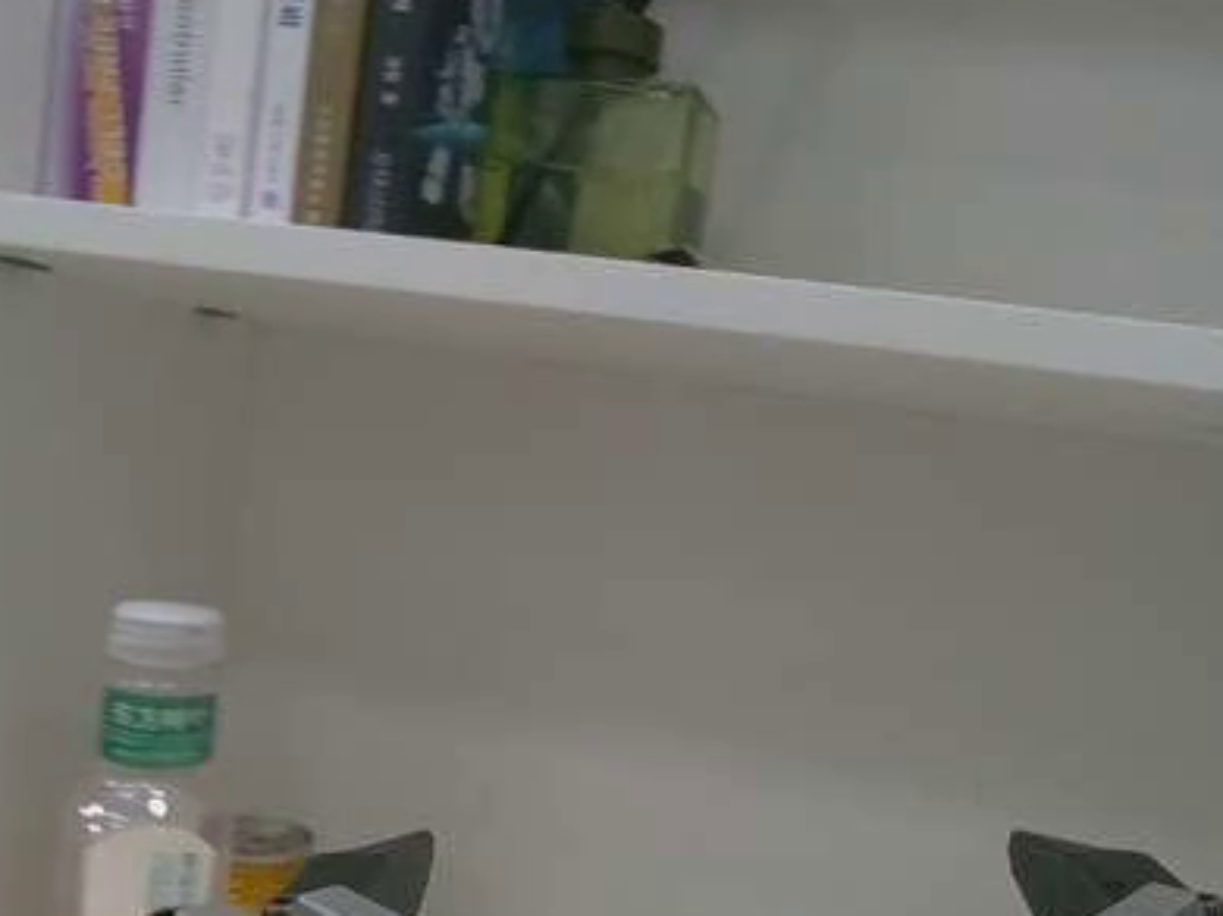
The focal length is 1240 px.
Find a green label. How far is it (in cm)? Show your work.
Position in the image: (142, 729)
Endpoints: (101, 729), (214, 729)
Span in the image = 214 - 101 = 113 px
True span ~ 3.9 cm
Depth = focal length * true span / span in the image = 1240 * 3.9 / 113 = 42.8 cm
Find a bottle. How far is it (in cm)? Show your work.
Position in the image: (136, 854)
Endpoints: (64, 870), (213, 890)
Span in the image = sqrt((213 - 64)**2 + (890 - 870)**2) = 150 px
True span ~ 5.2 cm
Depth = focal length * true span / span in the image = 1240 * 5.2 / 150 = 43.0 cm
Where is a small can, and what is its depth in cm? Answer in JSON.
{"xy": [268, 851], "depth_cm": 54.3}
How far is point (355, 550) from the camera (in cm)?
66.4
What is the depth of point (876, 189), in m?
0.600
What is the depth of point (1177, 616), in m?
0.583
